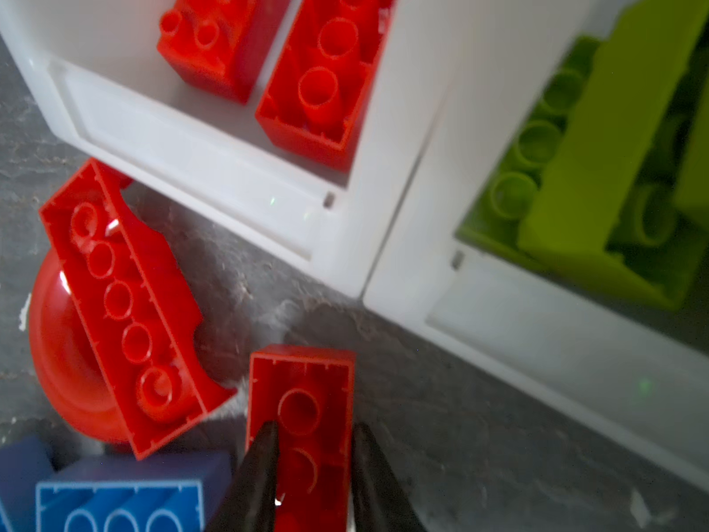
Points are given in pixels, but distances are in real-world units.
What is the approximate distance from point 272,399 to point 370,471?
0.120 feet

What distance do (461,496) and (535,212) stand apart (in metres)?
0.088

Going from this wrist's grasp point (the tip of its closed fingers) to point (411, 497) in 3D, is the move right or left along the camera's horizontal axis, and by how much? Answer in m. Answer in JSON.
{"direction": "right", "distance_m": 0.033}

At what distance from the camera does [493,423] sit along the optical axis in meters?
0.106

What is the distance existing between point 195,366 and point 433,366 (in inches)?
3.16

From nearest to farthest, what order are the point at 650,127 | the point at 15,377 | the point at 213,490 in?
the point at 650,127, the point at 213,490, the point at 15,377

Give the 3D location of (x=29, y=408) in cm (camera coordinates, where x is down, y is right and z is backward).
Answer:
(6.1, -14.8, -11.6)

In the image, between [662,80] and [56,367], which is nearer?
[662,80]

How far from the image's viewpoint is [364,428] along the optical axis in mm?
90

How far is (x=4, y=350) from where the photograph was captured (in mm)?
120

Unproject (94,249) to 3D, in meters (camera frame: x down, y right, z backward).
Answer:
(-0.006, -0.095, -0.097)

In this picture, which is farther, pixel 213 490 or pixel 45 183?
pixel 45 183

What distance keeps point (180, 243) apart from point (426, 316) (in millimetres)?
102

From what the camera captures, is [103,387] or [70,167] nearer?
[103,387]

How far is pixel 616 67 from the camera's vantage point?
80 millimetres

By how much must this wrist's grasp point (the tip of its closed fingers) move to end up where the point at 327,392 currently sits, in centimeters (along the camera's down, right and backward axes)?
(-1.3, 0.5, 0.0)

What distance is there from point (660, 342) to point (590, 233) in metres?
0.022

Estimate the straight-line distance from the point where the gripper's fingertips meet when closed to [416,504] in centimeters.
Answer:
4.4

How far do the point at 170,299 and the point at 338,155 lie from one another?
0.072 m

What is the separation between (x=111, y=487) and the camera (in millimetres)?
87

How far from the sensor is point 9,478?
0.094 meters

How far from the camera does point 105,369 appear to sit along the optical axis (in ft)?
0.300

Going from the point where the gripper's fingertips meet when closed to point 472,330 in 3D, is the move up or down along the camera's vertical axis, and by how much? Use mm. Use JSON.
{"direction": "up", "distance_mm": 37}

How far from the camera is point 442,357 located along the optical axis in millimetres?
108

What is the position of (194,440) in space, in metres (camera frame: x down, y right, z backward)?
(0.064, -0.063, -0.110)

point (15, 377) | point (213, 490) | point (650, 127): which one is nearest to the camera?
point (650, 127)

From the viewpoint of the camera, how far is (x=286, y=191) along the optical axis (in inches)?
2.80
